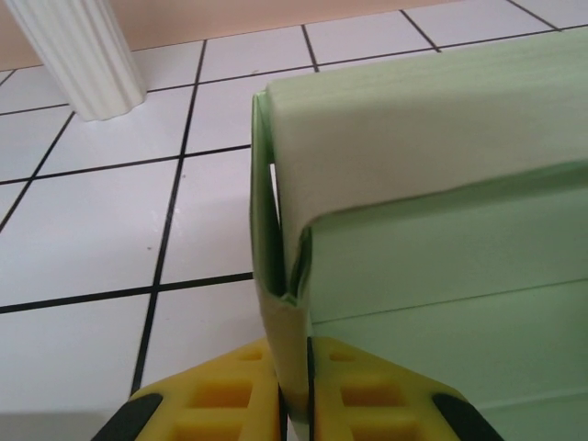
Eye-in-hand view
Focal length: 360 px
- What's the camera-distance offset of the surface at (x=247, y=142) beyond the pale green paper box located at (x=442, y=257)? (in mm)
- Around 119 mm, I think.
- Check: the surface at (x=220, y=336) nearer than 200 mm to camera?
- Yes.
- Which is nearest the camera out of the surface at (x=530, y=413) and the surface at (x=153, y=183)?
- It looks like the surface at (x=530, y=413) is nearer.
- Kindly provide the distance between the pale green paper box located at (x=442, y=257) and the surface at (x=530, y=413). (in mm)
- That's roughly 57 mm.
- Depth of the surface at (x=225, y=101) from the viewer? (in mm)
- About 274 mm from the camera.
- Give me the range from the camera to the surface at (x=424, y=50). (in mm)
- 295 mm.
- Not the pixel distance, the real one: how far is the surface at (x=424, y=50) from the surface at (x=225, y=101)? (in mm)
- Around 168 mm, point to point.
